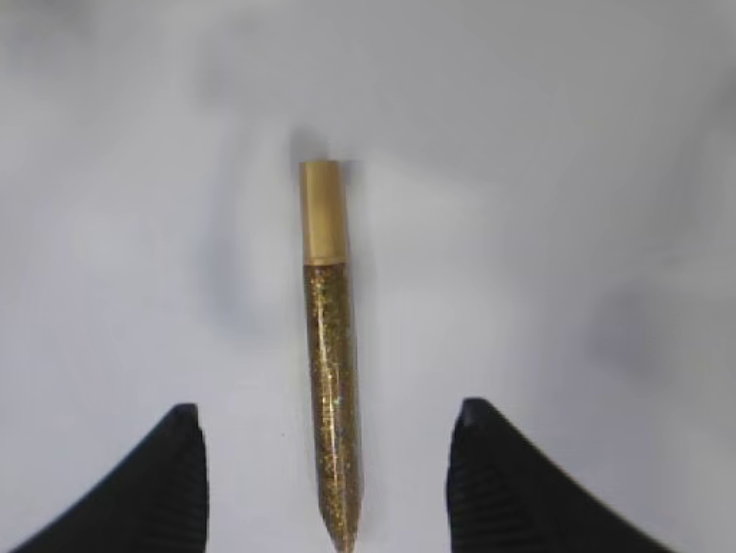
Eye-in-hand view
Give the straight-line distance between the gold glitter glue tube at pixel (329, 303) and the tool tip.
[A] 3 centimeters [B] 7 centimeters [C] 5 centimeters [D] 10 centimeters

[D] 10 centimeters

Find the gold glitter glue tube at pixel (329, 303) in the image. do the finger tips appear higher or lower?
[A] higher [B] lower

[B] lower

